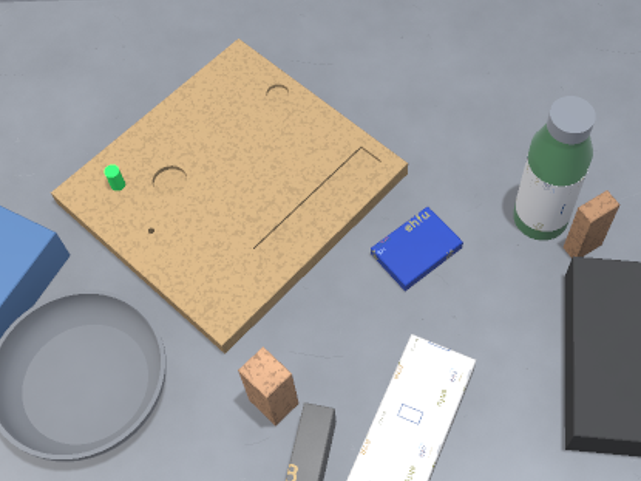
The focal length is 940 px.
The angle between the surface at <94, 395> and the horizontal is 0°.
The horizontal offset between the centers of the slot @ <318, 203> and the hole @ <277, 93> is 0.11 m.
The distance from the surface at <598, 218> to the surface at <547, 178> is 0.05 m.
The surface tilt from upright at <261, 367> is 90°.
